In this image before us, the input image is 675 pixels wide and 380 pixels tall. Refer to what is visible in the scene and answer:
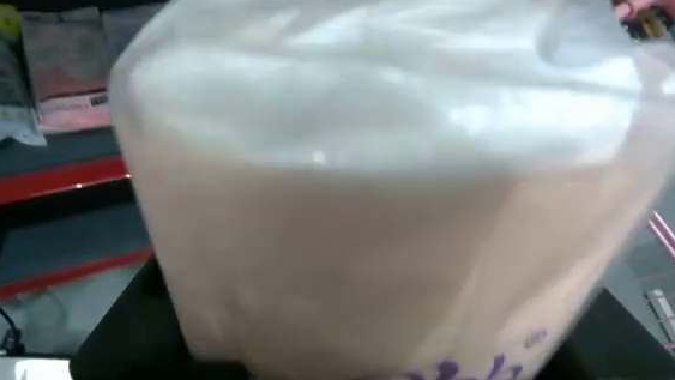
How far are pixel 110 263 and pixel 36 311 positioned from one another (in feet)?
0.729

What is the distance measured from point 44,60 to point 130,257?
514 mm

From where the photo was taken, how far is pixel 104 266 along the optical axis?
36.38 inches

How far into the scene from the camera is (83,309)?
95.1 centimetres

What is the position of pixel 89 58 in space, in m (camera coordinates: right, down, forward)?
(-0.392, -0.208, 0.595)

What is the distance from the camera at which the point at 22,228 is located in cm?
87.6

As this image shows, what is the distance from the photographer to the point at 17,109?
1.807 feet

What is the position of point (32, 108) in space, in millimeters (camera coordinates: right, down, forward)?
(-460, -123, 566)

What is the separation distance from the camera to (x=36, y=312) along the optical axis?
920 millimetres

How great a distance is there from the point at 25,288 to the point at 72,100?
57.6cm

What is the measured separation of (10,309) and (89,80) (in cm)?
69.6

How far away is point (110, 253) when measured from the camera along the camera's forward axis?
915mm

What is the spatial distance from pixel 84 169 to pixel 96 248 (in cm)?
41.3

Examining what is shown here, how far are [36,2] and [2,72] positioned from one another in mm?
142

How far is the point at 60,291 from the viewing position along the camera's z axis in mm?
946

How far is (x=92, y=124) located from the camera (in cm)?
58.3

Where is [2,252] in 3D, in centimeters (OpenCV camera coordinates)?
(-76.8, 14.3, 85.4)

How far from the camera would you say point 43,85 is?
1.845 ft
